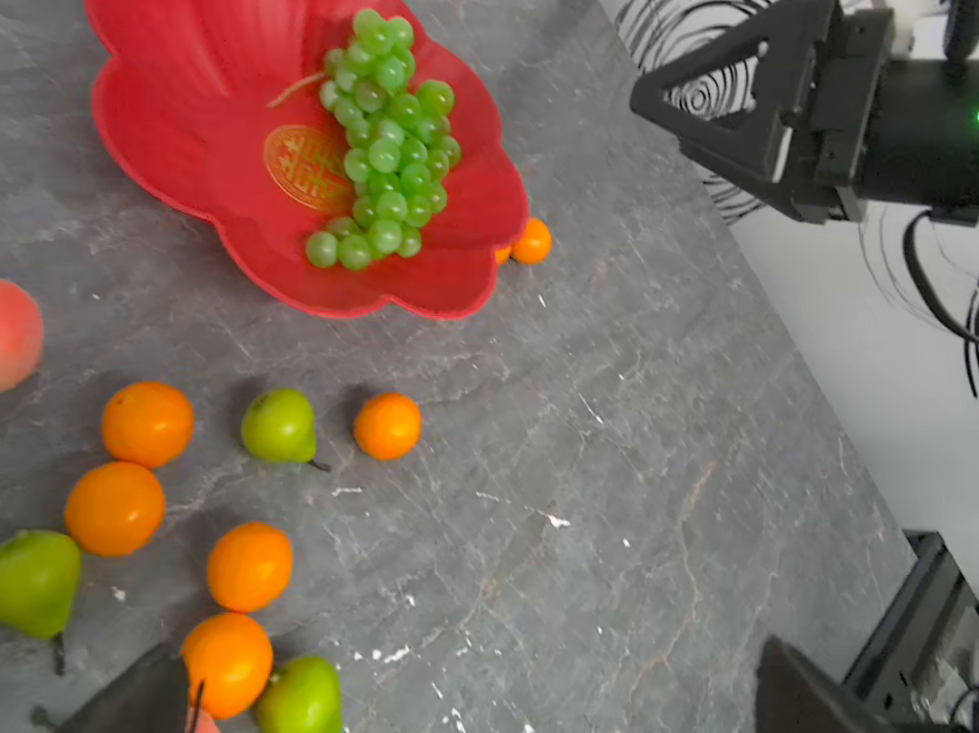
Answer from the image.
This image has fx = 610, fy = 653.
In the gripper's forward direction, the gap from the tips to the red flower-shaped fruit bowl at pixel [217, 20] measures 33.8 centimetres.
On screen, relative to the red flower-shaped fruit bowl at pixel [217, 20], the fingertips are lower.
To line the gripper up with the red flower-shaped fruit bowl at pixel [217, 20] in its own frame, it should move 14.8 centimetres to the left and 7.5 centimetres up.
